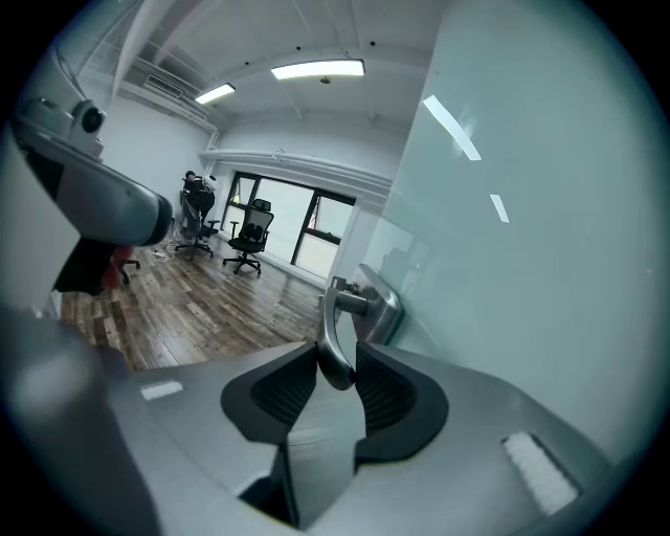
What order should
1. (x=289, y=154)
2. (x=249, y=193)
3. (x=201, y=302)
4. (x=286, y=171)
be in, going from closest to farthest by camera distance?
1. (x=201, y=302)
2. (x=289, y=154)
3. (x=286, y=171)
4. (x=249, y=193)

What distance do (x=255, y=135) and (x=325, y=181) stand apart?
7.269 feet

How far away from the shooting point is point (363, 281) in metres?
0.20

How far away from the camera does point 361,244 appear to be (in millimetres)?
2719

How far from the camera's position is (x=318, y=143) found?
255.0 centimetres

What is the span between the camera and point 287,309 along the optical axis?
6.404ft

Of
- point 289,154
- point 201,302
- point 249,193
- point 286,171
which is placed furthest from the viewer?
point 249,193

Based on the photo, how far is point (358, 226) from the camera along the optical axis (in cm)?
270.2

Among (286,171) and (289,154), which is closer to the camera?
(289,154)

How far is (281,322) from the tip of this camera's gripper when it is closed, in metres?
1.77

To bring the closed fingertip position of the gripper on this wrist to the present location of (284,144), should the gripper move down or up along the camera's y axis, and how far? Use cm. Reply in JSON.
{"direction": "up", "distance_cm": 254.2}

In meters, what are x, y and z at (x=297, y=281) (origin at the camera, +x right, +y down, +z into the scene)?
(-0.726, 0.297, 2.936)

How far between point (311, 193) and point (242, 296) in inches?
92.55

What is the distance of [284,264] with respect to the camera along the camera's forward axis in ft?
10.53

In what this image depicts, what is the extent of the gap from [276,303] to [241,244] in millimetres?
1134

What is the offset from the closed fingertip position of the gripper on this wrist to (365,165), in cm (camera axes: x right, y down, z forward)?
(50.7, -173.4, 229.0)

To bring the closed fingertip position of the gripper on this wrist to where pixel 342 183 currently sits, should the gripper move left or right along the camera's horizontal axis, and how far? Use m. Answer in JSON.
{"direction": "right", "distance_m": 0.126}

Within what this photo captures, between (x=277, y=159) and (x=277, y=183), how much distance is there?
78.5 centimetres

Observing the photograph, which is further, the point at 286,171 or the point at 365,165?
the point at 286,171

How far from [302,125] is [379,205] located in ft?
7.68

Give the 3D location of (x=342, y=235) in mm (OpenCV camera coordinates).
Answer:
(126, -582, 2989)

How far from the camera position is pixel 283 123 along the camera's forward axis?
266.3cm

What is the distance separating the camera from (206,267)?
2006 millimetres

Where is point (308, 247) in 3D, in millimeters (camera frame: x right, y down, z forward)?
(-576, -368, 3219)

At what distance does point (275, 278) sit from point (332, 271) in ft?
3.36

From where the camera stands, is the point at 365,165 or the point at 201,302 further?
the point at 365,165

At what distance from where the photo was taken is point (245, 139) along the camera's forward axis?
2.95 m
